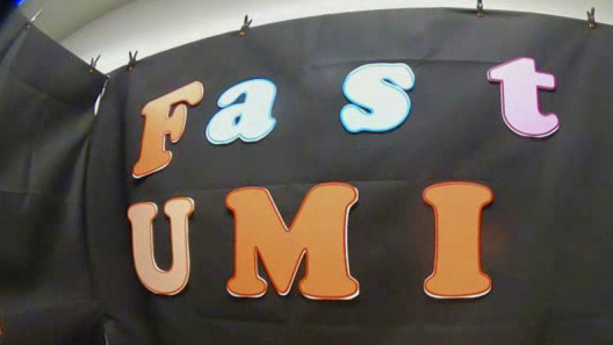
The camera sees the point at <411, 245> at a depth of 0.804 m.
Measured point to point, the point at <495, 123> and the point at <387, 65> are 0.351 m apart.
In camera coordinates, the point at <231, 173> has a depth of 1.034 m.
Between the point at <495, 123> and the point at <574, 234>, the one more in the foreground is the point at <574, 234>.
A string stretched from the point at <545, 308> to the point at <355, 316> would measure 0.455 m.
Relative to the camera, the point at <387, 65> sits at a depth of 0.985 m.
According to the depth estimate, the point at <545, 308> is 0.650 m from the camera.
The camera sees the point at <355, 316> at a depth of 0.799 m.
